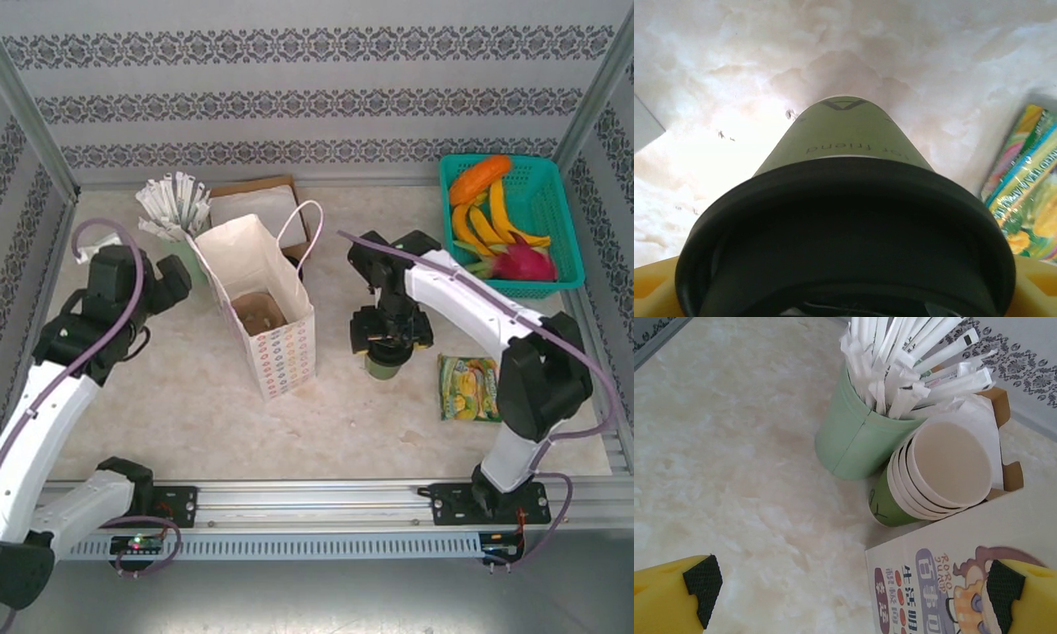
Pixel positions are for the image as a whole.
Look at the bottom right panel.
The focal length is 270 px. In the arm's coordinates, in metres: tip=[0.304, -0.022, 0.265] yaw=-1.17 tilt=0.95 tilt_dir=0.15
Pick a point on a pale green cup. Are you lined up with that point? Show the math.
Pale green cup: at (853, 437)
Going straight down, the gripper lands at: (780, 592)
Gap right in the picture: about 0.050 m
Gap up in the picture: about 0.152 m
Picture right, in the arm's axes = (cos(yaw), sin(yaw)) = (cos(-1.17), sin(-1.17)) = (0.390, -0.921)
Picture up, in the arm's axes = (-sin(yaw), cos(yaw)) = (0.921, 0.390)
Move = gap right * picture right + gap up * picture up = 0.050 * (0.390, -0.921) + 0.152 * (0.921, 0.390) = (0.159, 0.013) m
New position = tip + move = (0.304, -0.022) + (0.159, 0.013) = (0.463, -0.009) m
Length of the move = sqrt(0.159^2 + 0.013^2) = 0.160 m
Lined up (within 0.02 m)? 0.160 >= 0.02, so no
